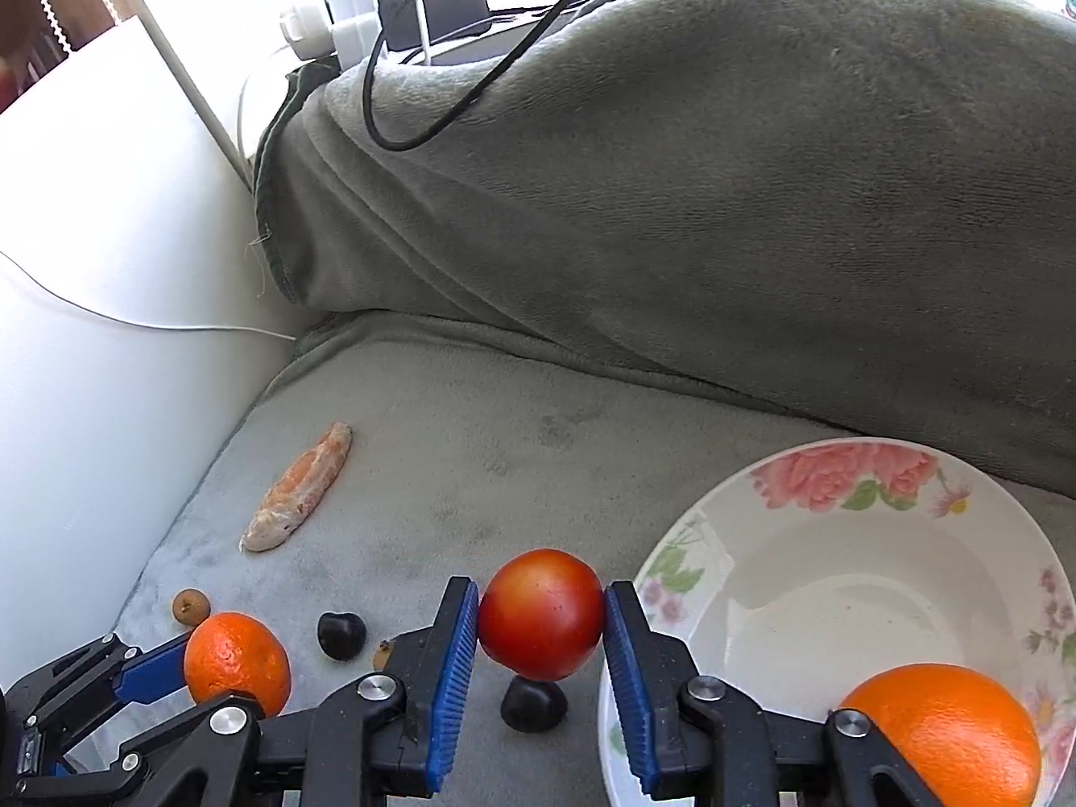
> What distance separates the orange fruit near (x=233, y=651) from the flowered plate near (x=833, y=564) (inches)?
8.4
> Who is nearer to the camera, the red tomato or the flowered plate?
red tomato
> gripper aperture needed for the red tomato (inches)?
1.2
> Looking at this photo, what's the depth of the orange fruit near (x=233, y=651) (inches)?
5.2
